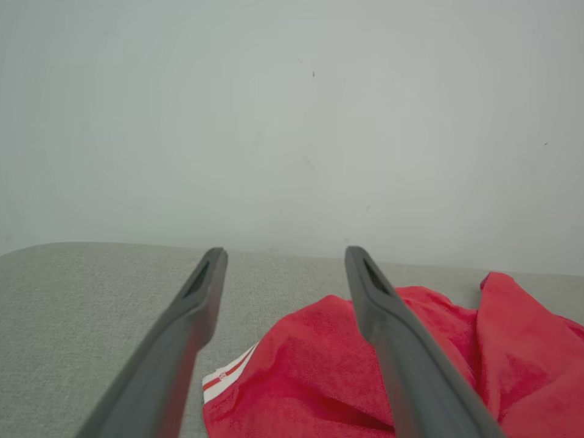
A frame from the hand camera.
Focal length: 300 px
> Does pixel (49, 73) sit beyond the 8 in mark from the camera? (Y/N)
Y.
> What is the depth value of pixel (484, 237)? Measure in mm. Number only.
767
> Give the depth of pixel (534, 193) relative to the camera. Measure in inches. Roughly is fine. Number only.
29
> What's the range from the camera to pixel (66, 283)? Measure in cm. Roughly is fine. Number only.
30
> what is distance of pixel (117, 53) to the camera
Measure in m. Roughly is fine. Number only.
0.48
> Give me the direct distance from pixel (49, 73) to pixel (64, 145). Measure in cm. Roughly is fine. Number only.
13
